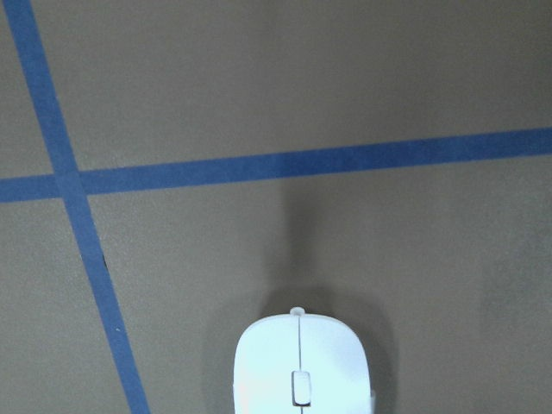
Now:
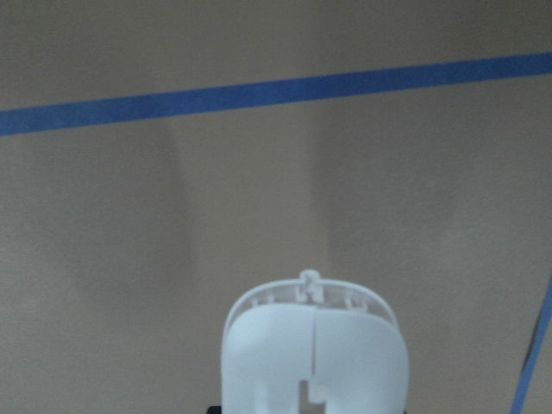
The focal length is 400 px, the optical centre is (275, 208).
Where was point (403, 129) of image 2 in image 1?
out of view
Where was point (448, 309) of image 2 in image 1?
out of view
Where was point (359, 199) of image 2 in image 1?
out of view
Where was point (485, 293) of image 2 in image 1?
out of view
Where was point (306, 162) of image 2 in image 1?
out of view
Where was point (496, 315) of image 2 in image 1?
out of view
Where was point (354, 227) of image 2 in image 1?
out of view
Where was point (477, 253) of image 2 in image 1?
out of view
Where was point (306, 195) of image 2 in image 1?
out of view
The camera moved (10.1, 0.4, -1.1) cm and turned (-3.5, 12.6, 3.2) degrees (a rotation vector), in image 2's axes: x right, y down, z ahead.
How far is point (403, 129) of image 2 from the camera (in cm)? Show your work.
In image 1: out of view, so can't triangulate
Estimated depth ≈ 19.2 cm
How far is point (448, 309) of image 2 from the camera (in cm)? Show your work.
In image 1: out of view, so can't triangulate
Estimated depth ≈ 24.2 cm
